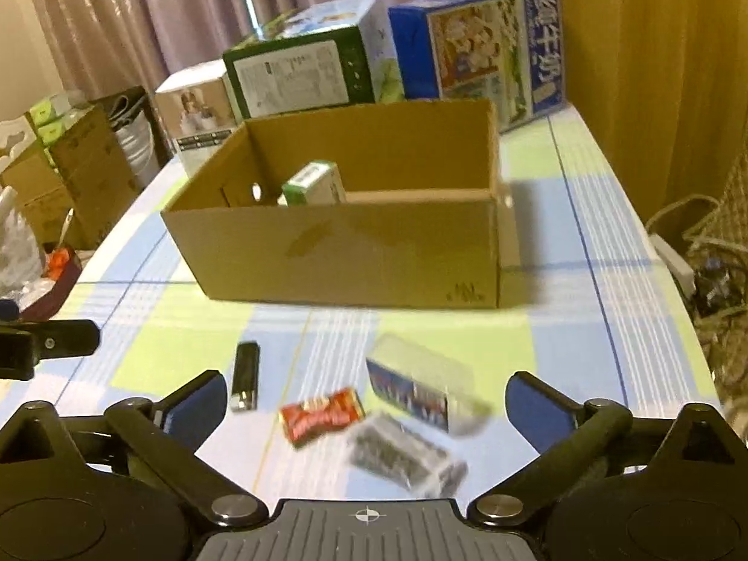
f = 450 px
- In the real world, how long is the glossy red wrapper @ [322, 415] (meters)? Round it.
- About 0.07 m, I think.
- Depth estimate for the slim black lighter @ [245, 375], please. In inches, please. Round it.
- Maybe 16 in.
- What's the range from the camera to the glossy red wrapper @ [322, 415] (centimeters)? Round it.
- Around 36 cm.
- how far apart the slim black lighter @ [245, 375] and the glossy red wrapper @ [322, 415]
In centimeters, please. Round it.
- About 10 cm, straight-line.
